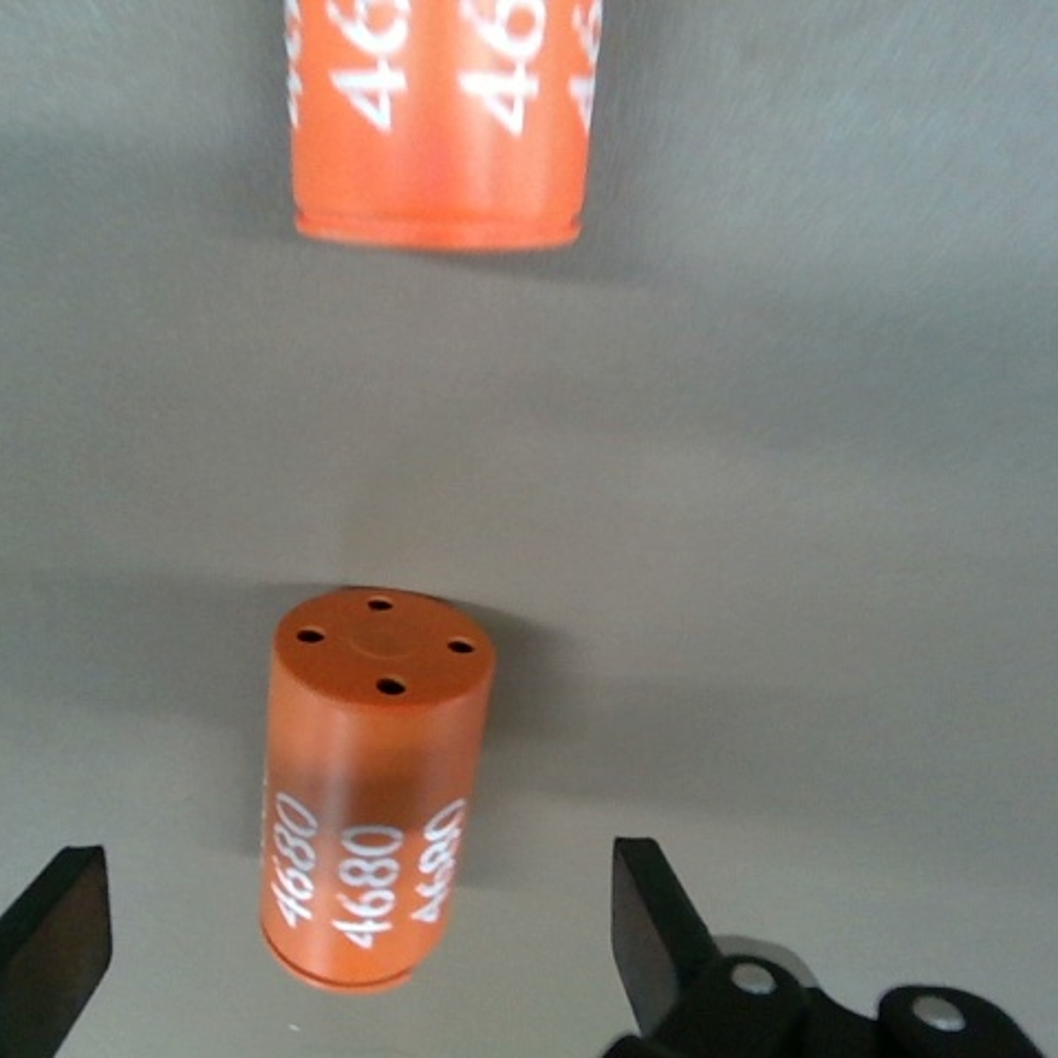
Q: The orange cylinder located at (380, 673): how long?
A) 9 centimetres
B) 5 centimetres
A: A
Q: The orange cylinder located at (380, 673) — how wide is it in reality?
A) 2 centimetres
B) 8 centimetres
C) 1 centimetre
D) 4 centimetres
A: D
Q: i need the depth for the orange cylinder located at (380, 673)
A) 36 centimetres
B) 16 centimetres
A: B
